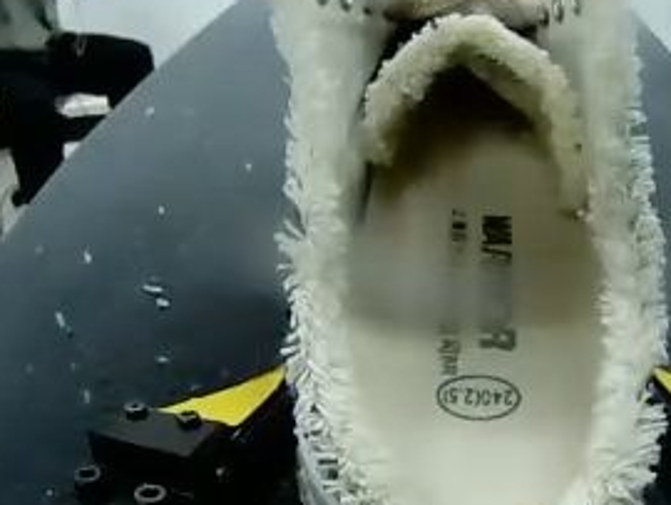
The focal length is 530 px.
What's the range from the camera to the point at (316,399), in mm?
85 mm
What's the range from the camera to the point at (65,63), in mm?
1111 mm
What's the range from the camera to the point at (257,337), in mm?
153 mm
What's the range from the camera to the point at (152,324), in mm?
161 mm
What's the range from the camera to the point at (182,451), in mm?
75 mm
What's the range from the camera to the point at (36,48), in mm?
1018 mm
